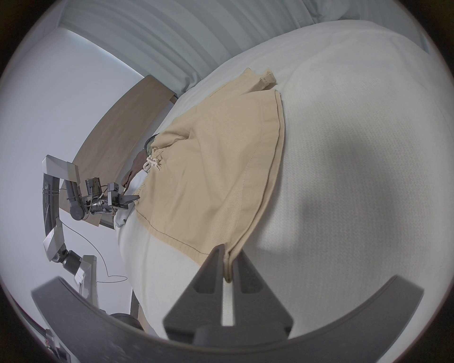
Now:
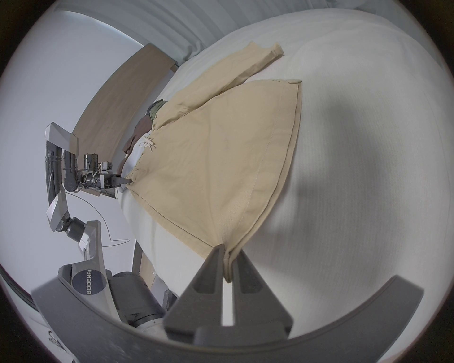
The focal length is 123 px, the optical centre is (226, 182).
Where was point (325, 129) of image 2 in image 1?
[336, 194]
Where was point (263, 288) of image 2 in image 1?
on the gripper
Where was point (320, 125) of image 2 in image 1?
[330, 189]
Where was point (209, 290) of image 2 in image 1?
on the gripper
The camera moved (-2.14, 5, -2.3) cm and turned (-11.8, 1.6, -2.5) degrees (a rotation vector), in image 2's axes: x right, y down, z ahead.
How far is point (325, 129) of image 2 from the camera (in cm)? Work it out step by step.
In image 1: (336, 194)
Lens distortion: too large to triangulate
Depth: about 9.5 cm
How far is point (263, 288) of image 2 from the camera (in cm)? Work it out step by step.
In image 1: it moves with the camera, so can't triangulate
Depth: about 4.8 cm
